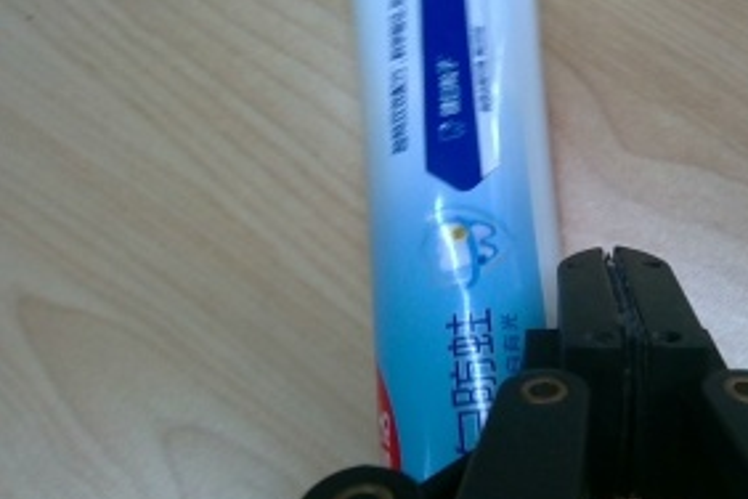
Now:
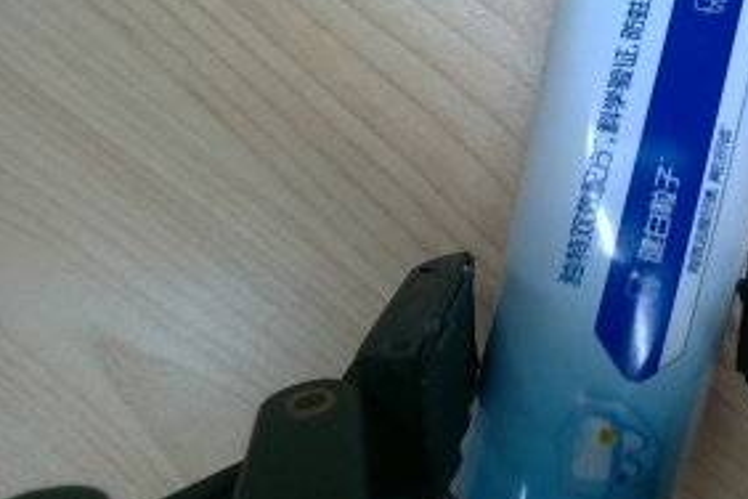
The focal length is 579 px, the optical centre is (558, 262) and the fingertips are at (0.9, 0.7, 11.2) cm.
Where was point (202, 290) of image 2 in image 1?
[117, 248]
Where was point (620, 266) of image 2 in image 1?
[431, 125]
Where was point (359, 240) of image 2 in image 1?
[249, 197]
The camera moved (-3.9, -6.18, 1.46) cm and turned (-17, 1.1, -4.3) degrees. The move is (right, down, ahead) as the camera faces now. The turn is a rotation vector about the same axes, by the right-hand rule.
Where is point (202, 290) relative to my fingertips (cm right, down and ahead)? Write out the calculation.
Match in image 1: (117, 248)
Lens distortion: small
Without the rotation = (117, 248) rotated by (17, -1.1, 4.3) degrees = (80, 31)
Shift in y = 31 - 290 = -259 px
Pixels from centre = 31 - 262 = -231 px
Depth = (focal length · move down - pixels from centre · move ahead) / shift = (579 · (-6.18) - (-231) · 1.46) / (-259) = (-3578.22 - (-337.26)) / (-259) = -3240.96 / (-259) = 12.5 cm
Right of the camera = (x - centre x) · depth / focal length = (202 - 558) · 12.5 / 579 = -7.7 cm
Down from the camera = (y - centre y) · depth / focal length = (290 - 262) · 12.5 / 579 = 0.6 cm
Offset = (right, down, depth) - fingertips = (-7.7, 0.6, 12.5) - (0.9, 0.7, 11.2) = (-8.6, -0.1, 1.3) cm
Is that point where the fingertips would close? no
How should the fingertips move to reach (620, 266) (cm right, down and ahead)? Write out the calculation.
Match in image 1: (431, 125)
Lens distortion: small
Without the rotation = (431, 125) rotated by (17, -1.1, 4.3) degrees = (421, -89)
Shift in y = -89 - 266 = -355 px
Pixels from centre = -89 - 262 = -351 px
Depth = (focal length · move down - pixels from centre · move ahead) / shift = (579 · (-6.18) - (-351) · 1.46) / (-355) = (-3578.22 - (-512.46)) / (-355) = -3065.76 / (-355) = 8.6 cm
Right of the camera = (x - centre x) · depth / focal length = (620 - 558) · 8.6 / 579 = 0.9 cm
Down from the camera = (y - centre y) · depth / focal length = (266 - 262) · 8.6 / 579 = 0.1 cm
Offset = (right, down, depth) - fingertips = (0.9, 0.1, 8.6) - (0.9, 0.7, 11.2) = (0.0, -0.6, -2.6) cm
Is that point where the fingertips would close? maybe
